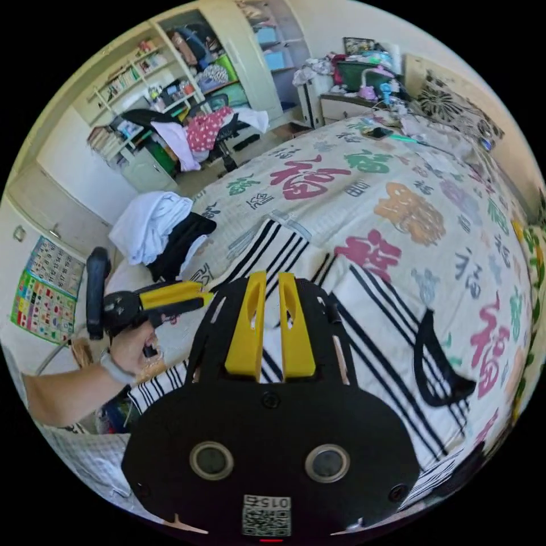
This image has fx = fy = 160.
Not the pixel distance, the real one: how far is point 334,359 from point 381,388?
1: 0.088m
2: 0.190m
2

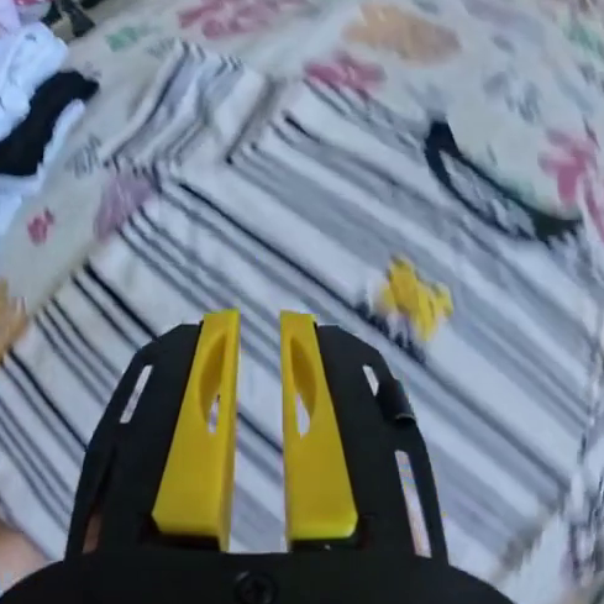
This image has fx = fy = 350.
Not the pixel distance, the real one: how far is point 537,378 from point 235,221?
1: 0.188m
2: 0.307m
2

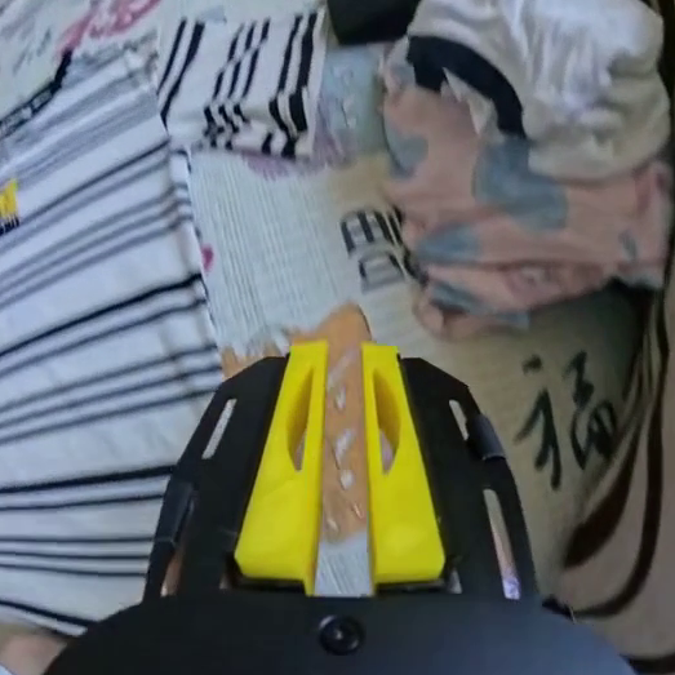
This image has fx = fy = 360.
Not the pixel distance, the real one: how far is point 105,121 from point 125,185?
1: 0.208m
2: 0.100m
2

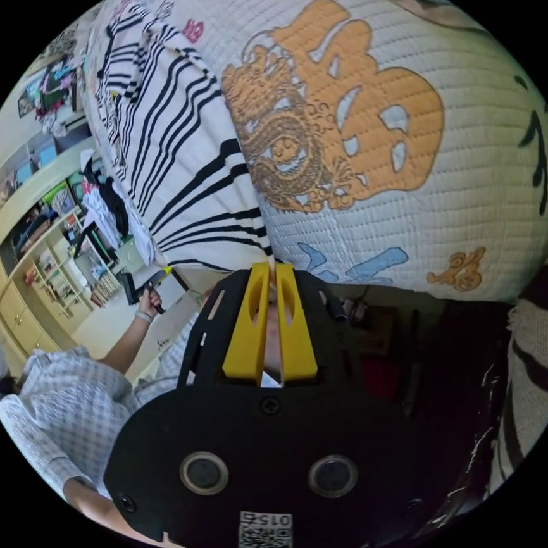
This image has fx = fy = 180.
Not the pixel distance, the real one: how far is point 337,147 from point 178,295?
1: 5.086m
2: 1.325m
3: 2.074m
4: 3.248m
4

